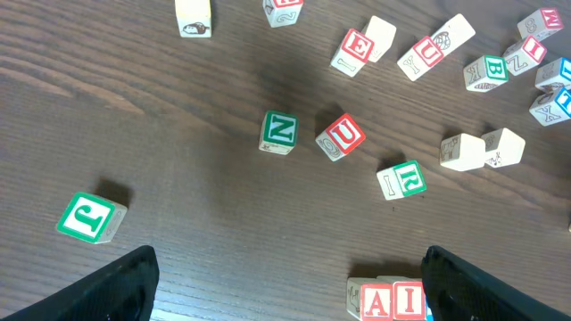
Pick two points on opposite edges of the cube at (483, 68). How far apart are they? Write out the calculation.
Real size ≈ 3.9 cm
Opposite edges: (481, 57), (489, 89)
Apparent size = √((489 - 481)² + (89 - 57)²) = 33 px
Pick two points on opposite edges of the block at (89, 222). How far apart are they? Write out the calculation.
Real size ≈ 3.1 cm
Opposite edges: (83, 240), (99, 197)
Apparent size = √((99 - 83)² + (240 - 197)²) = 46 px
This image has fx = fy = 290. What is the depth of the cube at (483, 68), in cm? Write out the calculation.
Distance from the camera = focal length · real size / apparent size = 290 · 3.9 / 33 = 34.3 cm
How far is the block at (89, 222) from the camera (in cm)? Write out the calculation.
Distance from the camera = focal length · real size / apparent size = 290 · 3.1 / 46 = 19.5 cm
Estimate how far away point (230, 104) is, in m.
0.281
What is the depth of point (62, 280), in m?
0.222
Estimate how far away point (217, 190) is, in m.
0.261
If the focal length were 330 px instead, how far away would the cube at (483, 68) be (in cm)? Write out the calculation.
Distance from the camera = focal length · real size / apparent size = 330 · 3.9 / 33 = 39.0 cm
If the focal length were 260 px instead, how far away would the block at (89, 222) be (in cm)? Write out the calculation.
Distance from the camera = focal length · real size / apparent size = 260 · 3.1 / 46 = 17.5 cm
